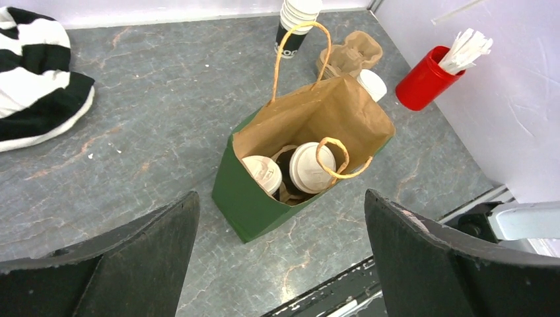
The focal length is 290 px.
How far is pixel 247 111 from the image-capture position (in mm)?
669

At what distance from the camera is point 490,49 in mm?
754

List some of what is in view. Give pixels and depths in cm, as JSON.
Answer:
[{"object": "open green paper bag", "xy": [247, 198], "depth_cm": 37.3}]

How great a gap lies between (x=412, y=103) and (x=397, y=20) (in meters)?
0.345

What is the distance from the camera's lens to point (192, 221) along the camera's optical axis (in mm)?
135

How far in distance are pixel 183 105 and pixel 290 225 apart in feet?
1.141

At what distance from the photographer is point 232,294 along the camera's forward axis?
0.498 meters

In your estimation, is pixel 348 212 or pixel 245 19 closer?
pixel 348 212

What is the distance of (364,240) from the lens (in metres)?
0.616

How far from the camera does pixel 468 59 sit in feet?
2.375

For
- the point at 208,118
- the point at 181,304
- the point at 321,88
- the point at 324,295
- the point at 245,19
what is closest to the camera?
the point at 321,88

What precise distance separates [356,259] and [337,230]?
6.9 centimetres

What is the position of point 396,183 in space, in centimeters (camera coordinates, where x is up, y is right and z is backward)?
(-5.9, 27.7, -70.6)

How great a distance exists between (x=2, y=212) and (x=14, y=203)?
1.9 centimetres

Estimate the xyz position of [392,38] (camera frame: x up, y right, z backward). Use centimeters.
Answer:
(42.7, 38.2, -100.4)

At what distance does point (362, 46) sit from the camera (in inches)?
32.34

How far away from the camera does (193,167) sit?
575 mm

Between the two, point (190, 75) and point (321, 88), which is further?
point (190, 75)
